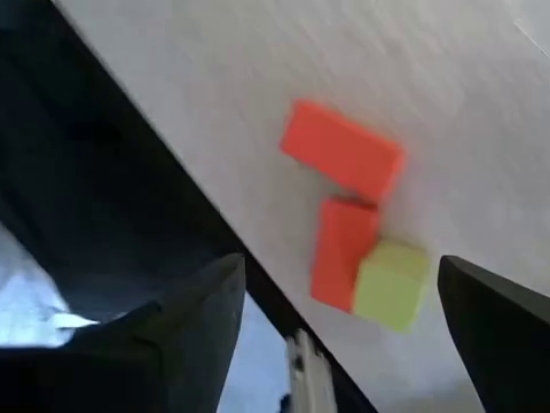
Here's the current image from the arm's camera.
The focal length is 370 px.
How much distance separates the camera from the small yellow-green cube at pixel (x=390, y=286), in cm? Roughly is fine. Maybe 18 centimetres.
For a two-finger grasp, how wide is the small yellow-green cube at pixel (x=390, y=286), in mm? Just about 32 millimetres.
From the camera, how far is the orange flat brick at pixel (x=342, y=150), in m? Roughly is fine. Depth: 0.19 metres.
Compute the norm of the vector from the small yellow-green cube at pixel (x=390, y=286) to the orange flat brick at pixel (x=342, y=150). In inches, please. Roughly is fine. Best guess: 3 inches.
